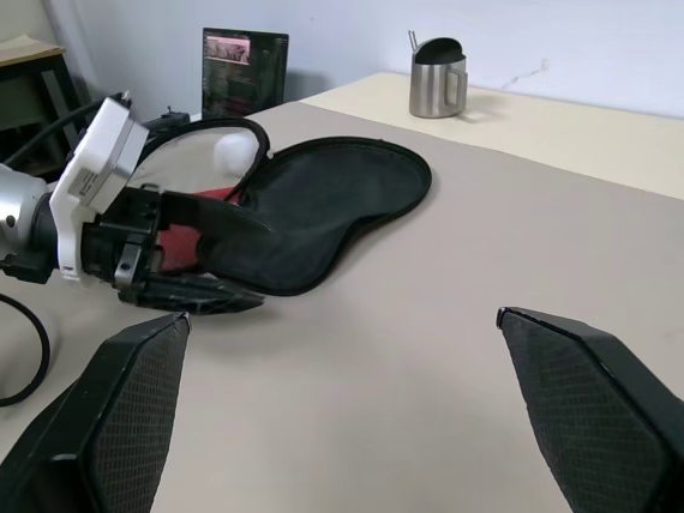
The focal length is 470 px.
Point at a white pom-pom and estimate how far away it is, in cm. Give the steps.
Position in the image: (237, 149)
Opposite edges: (235, 133), (235, 175)
Apparent size = 175 − 133 = 42 px
Physical size ≈ 4.9 cm
Depth = focal length × physical size / apparent size = 470 × 4.9 / 42 = 54.8 cm
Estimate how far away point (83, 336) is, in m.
0.358
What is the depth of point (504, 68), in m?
0.669
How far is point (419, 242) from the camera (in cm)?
40.3
